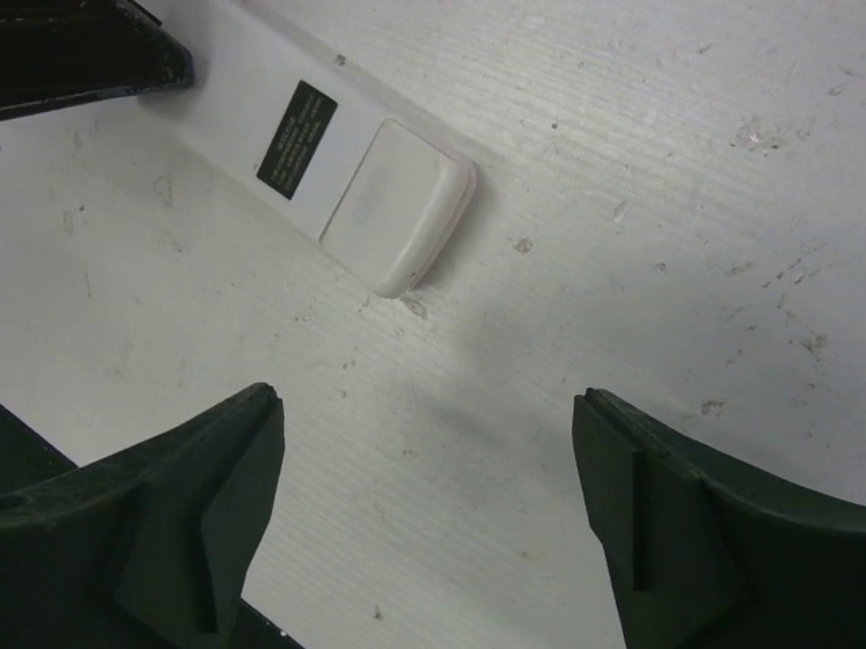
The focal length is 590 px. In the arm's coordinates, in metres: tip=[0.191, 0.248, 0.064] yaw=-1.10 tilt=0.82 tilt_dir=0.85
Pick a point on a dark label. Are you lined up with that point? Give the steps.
Dark label: at (310, 111)
Where the gripper would land, going straight down: (492, 355)
Offset right in the image: about -0.059 m
Offset up in the image: about 0.083 m
Image right, in the arm's axes = (cos(yaw), sin(yaw)) = (cos(-1.10), sin(-1.10)) = (0.454, -0.891)
Image up, in the arm's axes = (-sin(yaw), cos(yaw)) = (0.891, 0.454)
Move = offset right * image right + offset up * image up = -0.059 * (0.454, -0.891) + 0.083 * (0.891, 0.454) = (0.047, 0.090) m
New position = tip + move = (0.191, 0.248) + (0.047, 0.090) = (0.238, 0.338) m
Distance to move = sqrt(0.047^2 + 0.090^2) = 0.102 m
Lined up (within 0.02 m)? 0.102 >= 0.02, so no
